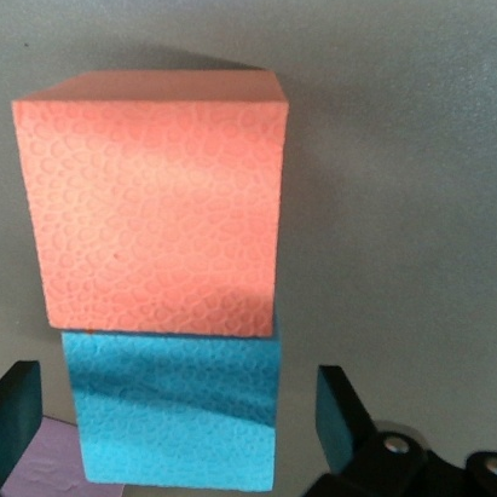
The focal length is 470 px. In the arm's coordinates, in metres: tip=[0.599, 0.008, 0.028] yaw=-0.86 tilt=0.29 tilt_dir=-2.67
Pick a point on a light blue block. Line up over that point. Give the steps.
Light blue block: at (177, 409)
Where the gripper would land: (179, 389)
Error right in the image ≈ 0.004 m
Error up in the image ≈ 0.018 m (as if seen from straight overhead; perspective puts the point's pixel below the landing spot)
Image right, in the arm's axes = (cos(yaw), sin(yaw)) = (cos(-0.86), sin(-0.86)) = (0.652, -0.758)
Image up, in the arm's axes = (-sin(yaw), cos(yaw)) = (0.758, 0.652)
Move = error right × image right + error up × image up = 0.004 × (0.652, -0.758) + 0.018 × (0.758, 0.652) = (0.016, 0.009) m
New position = tip + move = (0.599, 0.008) + (0.016, 0.009) = (0.615, 0.017) m
Length of the move = √(0.016² + 0.009²) = 0.018 m
Lined up before moving (within 0.02 m)? 0.018 < 0.02, so yes
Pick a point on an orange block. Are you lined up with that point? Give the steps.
Orange block: at (152, 167)
Where the gripper would land: (179, 389)
Error right in the image ≈ 0.002 m
Error up in the image ≈ 0.089 m
Image right, in the arm's axes = (cos(yaw), sin(yaw)) = (cos(-0.86), sin(-0.86)) = (0.652, -0.758)
Image up, in the arm's axes = (-sin(yaw), cos(yaw)) = (0.758, 0.652)
Move = error right × image right + error up × image up = 0.002 × (0.652, -0.758) + 0.089 × (0.758, 0.652) = (0.069, 0.057) m
New position = tip + move = (0.599, 0.008) + (0.069, 0.057) = (0.668, 0.065) m
Length of the move = √(0.069² + 0.057²) = 0.089 m
Lined up (within 0.02 m)? 0.089 ≥ 0.02, so no
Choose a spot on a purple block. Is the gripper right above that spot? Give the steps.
Purple block: at (48, 472)
Where the gripper would land: (179, 389)
Error right in the image ≈ -0.062 m
Error up in the image ≈ -0.059 m
Image right, in the arm's axes = (cos(yaw), sin(yaw)) = (cos(-0.86), sin(-0.86)) = (0.652, -0.758)
Image up, in the arm's axes = (-sin(yaw), cos(yaw)) = (0.758, 0.652)
Move = error right × image right + error up × image up = -0.062 × (0.652, -0.758) + (-0.059) × (0.758, 0.652) = (-0.085, 0.009) m
New position = tip + move = (0.599, 0.008) + (-0.085, 0.009) = (0.514, 0.017) m
Length of the move = √((-0.085)² + 0.009²) = 0.085 m
Lined up (within 0.02 m)? 0.085 ≥ 0.02, so no
